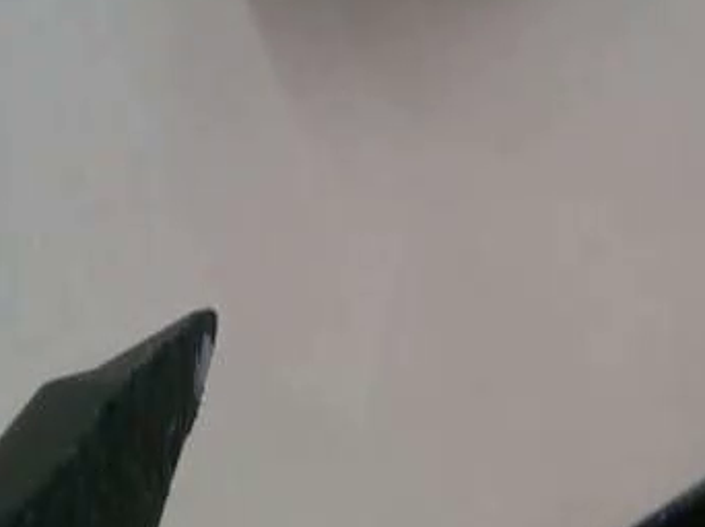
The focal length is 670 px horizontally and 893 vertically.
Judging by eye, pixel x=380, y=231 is 38 centimetres from the camera.
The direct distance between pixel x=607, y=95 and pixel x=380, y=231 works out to 15 centimetres.
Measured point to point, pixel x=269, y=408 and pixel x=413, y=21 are 18 centimetres apart.
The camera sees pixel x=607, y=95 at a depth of 38 centimetres.
